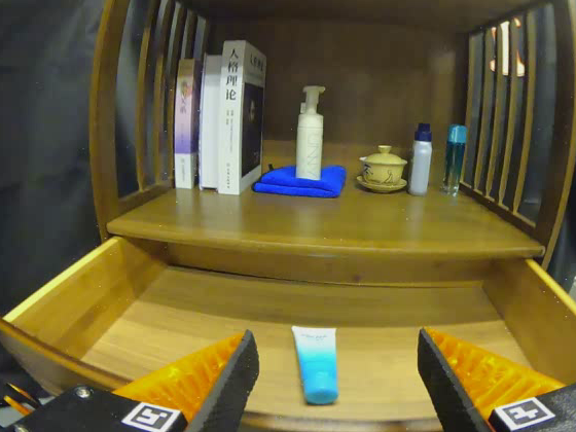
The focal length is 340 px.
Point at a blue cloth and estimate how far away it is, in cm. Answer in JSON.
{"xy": [280, 182], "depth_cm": 50.9}
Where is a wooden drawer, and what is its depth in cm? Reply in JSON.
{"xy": [130, 311], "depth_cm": 32.7}
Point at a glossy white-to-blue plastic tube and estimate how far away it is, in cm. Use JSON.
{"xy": [317, 338], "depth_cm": 30.3}
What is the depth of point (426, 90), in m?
0.602
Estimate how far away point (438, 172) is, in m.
0.635
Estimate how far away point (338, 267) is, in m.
0.420
